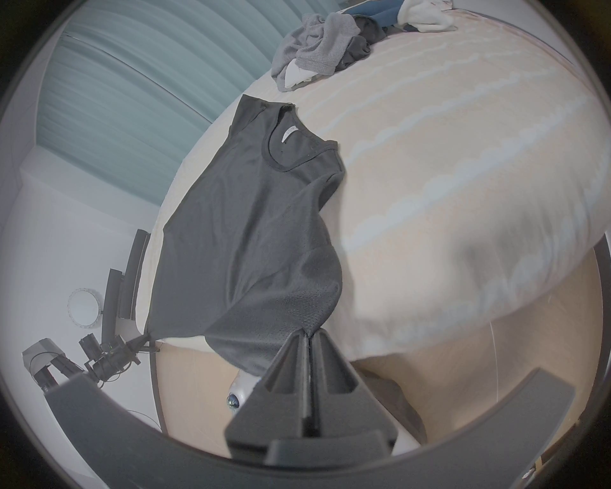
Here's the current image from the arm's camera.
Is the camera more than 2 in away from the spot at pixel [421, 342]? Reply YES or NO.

YES

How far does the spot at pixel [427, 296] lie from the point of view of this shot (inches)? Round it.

3 in

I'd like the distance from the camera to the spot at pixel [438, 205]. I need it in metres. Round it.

0.09 m

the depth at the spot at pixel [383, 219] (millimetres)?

107 mm

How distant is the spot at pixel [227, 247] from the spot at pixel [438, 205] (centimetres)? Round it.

22 cm

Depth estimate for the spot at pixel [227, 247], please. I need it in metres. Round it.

0.20 m

